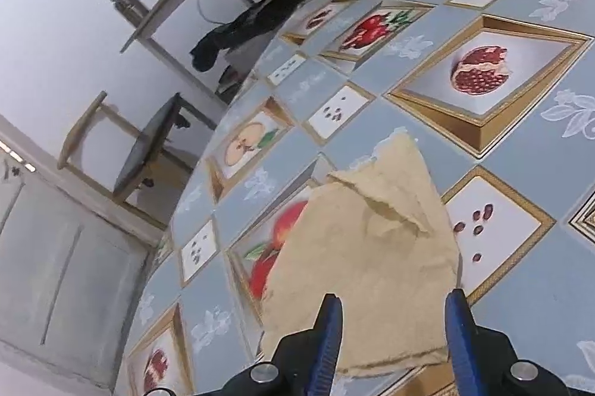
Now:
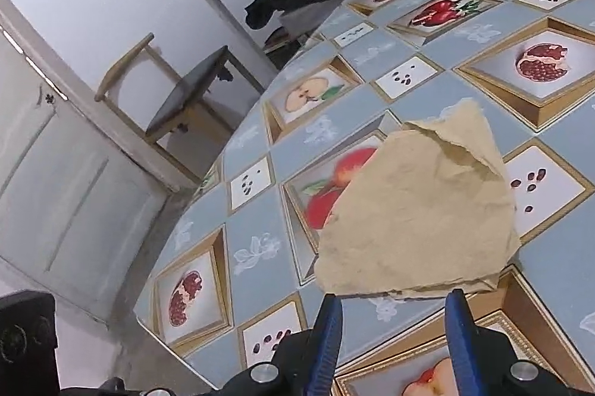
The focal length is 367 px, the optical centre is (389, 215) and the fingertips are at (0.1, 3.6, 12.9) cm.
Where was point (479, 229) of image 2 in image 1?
[417, 296]
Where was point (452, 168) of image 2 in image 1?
[381, 224]
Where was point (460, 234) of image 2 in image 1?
[398, 303]
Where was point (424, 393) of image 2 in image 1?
out of view
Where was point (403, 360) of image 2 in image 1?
out of view
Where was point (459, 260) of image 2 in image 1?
[401, 333]
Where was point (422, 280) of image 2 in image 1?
[366, 357]
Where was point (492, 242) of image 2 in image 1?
[433, 310]
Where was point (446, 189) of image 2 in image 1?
[378, 251]
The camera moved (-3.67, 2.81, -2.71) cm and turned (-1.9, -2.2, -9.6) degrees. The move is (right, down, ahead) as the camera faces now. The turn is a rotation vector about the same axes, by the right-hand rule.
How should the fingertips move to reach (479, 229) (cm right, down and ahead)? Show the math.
Same point in image 1: (417, 296)
Lens distortion: small
Corrected for the turn = (417, 296) rotated by (1.9, 2.2, 9.6) degrees = (418, 288)
Parallax in x = 418 - 479 = -61 px
Pixels from centre = 418 - 389 = 29 px
Depth = (focal length * move right - pixels from centre * move ahead) / parallax = (367 * (-3.67) - 29 * (-2.71)) / (-61) = (-1346.89 - (-78.59)) / (-61) = -1268.3 / (-61) = 20.8 cm
Right of the camera = (x - centre x) * depth / focal length = (479 - 389) * 20.8 / 367 = 5.1 cm
Down from the camera = (y - centre y) * depth / focal length = (229 - 215) * 20.8 / 367 = 0.8 cm
From the fingertips = (right, down, depth) - fingertips = (5.1, 0.8, 20.8) - (0.1, 3.6, 12.9) = (5.0, -2.8, 7.9) cm
Between the fingers? no
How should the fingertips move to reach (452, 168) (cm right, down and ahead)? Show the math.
Same point in image 1: (381, 224)
Lens distortion: small
Corrected for the turn = (381, 224) rotated by (1.9, 2.2, 9.6) degrees = (395, 212)
Parallax in x = 395 - 452 = -57 px
Pixels from centre = 395 - 389 = 6 px
Depth = (focal length * move right - pixels from centre * move ahead) / parallax = (367 * (-3.67) - 6 * (-2.71)) / (-57) = (-1346.89 - (-16.26)) / (-57) = -1330.63 / (-57) = 23.3 cm
Right of the camera = (x - centre x) * depth / focal length = (452 - 389) * 23.3 / 367 = 4.0 cm
Down from the camera = (y - centre y) * depth / focal length = (168 - 215) * 23.3 / 367 = -3.0 cm
From the fingertips = (right, down, depth) - fingertips = (4.0, -3.0, 23.3) - (0.1, 3.6, 12.9) = (3.9, -6.6, 10.4) cm
Between the fingers? no
